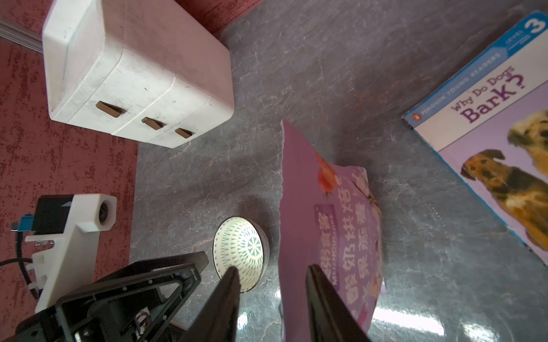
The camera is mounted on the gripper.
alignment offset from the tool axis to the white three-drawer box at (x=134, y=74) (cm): left by 21.7 / up by 7.6
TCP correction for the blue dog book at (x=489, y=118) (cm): right by 25.5 / up by 3.5
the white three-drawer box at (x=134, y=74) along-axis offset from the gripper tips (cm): 26.5
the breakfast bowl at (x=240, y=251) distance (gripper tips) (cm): 31.2
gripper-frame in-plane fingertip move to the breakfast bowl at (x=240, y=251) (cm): left by 6.3 / down by 22.3
